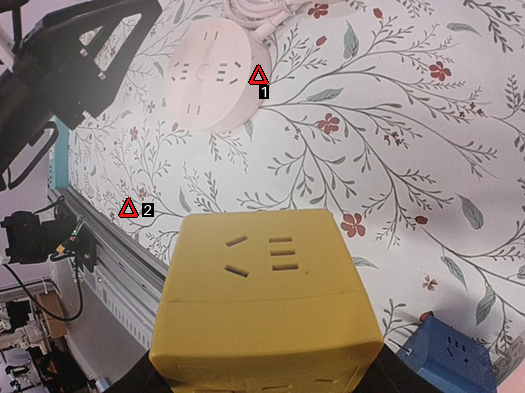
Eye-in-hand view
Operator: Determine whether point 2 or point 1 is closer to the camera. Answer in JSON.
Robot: {"result": "point 1"}
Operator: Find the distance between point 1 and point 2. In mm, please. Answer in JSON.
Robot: {"result_mm": 246}
